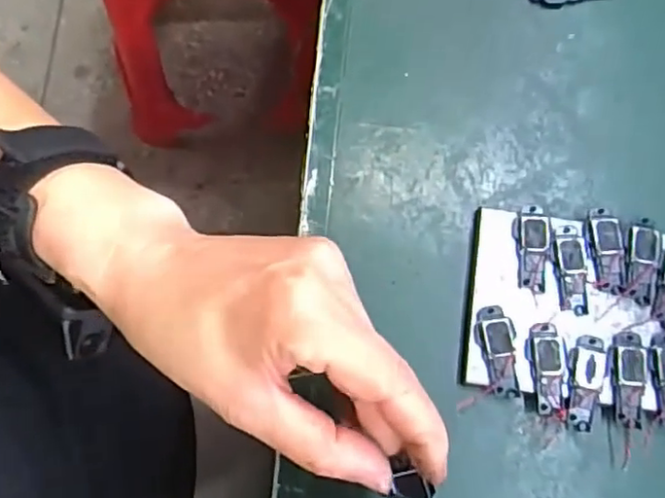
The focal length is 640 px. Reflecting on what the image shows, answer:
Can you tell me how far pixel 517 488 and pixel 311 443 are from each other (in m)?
0.11

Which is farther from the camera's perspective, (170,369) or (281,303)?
(170,369)

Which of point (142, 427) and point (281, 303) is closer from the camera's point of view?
point (281, 303)

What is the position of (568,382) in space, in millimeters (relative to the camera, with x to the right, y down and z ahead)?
(102, 58, 279)

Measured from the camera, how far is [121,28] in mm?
838

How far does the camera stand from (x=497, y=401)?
0.937 feet

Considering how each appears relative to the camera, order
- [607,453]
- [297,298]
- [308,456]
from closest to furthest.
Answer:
[297,298]
[308,456]
[607,453]

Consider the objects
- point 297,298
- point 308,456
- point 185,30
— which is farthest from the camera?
point 185,30

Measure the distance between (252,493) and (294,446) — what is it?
201 mm

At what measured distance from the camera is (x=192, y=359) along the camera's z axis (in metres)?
0.22

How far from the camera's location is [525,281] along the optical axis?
29.1 centimetres

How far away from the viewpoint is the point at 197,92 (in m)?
1.09

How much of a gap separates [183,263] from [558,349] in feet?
0.54

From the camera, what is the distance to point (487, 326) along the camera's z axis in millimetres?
282

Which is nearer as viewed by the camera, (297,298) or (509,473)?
(297,298)

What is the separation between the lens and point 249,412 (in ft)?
0.73

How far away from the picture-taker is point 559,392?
0.915 feet

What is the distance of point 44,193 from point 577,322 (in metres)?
0.23

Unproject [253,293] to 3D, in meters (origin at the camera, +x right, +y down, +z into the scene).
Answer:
(-0.026, 0.014, 0.209)

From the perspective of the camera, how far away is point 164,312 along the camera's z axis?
22.2 cm

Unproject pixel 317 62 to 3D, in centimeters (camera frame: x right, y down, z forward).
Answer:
(-0.8, -9.3, 32.2)

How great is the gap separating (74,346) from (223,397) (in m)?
0.10

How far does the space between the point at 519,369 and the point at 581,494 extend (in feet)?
0.19
